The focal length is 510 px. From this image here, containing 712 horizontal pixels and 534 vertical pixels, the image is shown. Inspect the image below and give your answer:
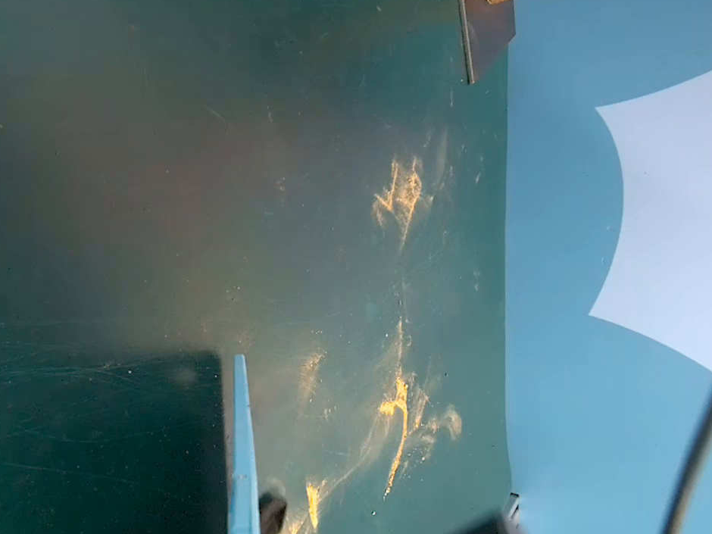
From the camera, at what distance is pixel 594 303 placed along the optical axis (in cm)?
63.2

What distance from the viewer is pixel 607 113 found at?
591mm

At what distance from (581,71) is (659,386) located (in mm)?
321

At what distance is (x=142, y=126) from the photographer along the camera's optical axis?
18.8cm

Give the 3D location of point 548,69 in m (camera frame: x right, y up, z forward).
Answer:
(0.184, 0.185, 0.598)

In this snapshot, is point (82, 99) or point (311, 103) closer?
point (82, 99)

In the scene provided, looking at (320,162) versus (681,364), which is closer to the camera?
(320,162)

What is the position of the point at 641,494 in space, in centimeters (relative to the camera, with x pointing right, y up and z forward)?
(31.8, -25.0, 66.0)

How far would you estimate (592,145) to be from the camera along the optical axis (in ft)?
1.97

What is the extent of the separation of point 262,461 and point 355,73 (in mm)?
220

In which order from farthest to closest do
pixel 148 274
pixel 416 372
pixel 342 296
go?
pixel 416 372, pixel 342 296, pixel 148 274

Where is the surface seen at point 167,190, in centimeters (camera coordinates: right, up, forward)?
(-7.8, 2.9, 19.9)

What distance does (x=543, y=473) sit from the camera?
69.7cm

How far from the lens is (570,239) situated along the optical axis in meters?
0.62

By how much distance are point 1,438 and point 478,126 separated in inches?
18.53

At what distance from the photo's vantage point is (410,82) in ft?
1.28

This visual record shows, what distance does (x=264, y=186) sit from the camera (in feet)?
0.83

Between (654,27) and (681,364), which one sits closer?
(654,27)

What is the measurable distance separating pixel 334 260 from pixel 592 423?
48.1 centimetres

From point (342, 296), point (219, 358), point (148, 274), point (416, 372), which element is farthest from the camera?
point (416, 372)

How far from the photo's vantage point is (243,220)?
0.789 feet

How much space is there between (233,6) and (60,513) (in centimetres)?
21.0

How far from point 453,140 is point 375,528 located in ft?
0.98
